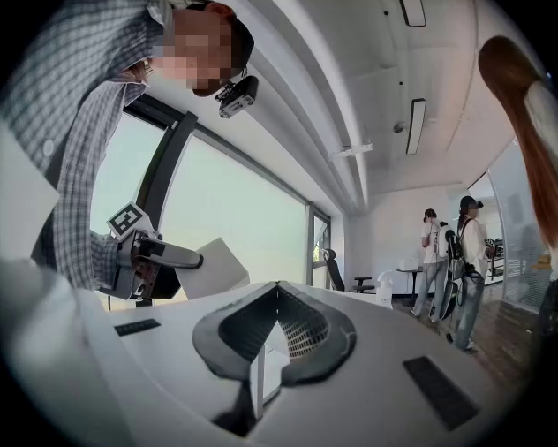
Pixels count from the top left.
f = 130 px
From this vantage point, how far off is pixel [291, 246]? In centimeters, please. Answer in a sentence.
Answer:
Pixel [291, 246] lies at roughly 158cm from the camera.
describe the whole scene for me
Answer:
a fisheye view shows a white surface with a dark gripper in the middle, and a person in a checked shirt and cap leaning in on the left with a device at their hand. tall bright windows run along the left side. on the right, people in white tops and caps stand in the background near a glass wall, and someone with long reddish-brown hair is close to the camera.
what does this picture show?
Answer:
a wide fisheye shot of a bright room where a person in a checked shirt works over a white surface with a handheld device while others stand in the background.
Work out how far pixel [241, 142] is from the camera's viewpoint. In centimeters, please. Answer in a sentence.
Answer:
Pixel [241, 142] lies at roughly 87cm from the camera.
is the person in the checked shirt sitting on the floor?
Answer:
no, they're leaning over the table
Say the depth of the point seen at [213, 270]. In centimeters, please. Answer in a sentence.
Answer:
The distance between the camera and the point seen at [213, 270] comes out to 19cm.
